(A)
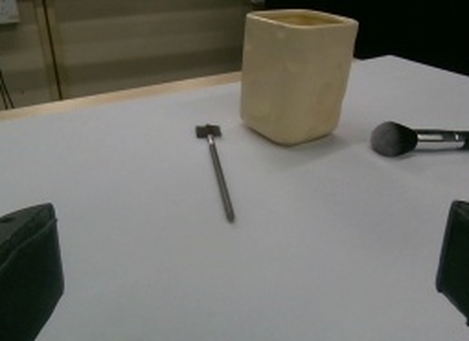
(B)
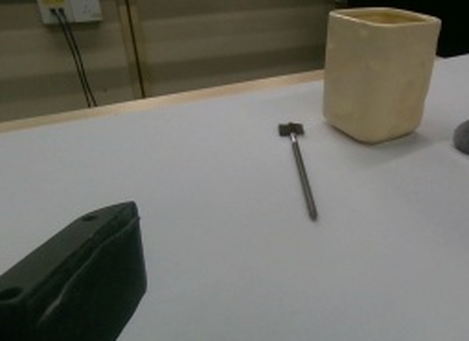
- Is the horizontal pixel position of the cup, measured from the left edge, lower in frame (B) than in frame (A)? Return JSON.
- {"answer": "no"}
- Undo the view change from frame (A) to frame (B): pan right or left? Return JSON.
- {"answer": "right"}
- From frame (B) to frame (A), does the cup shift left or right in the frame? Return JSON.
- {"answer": "left"}
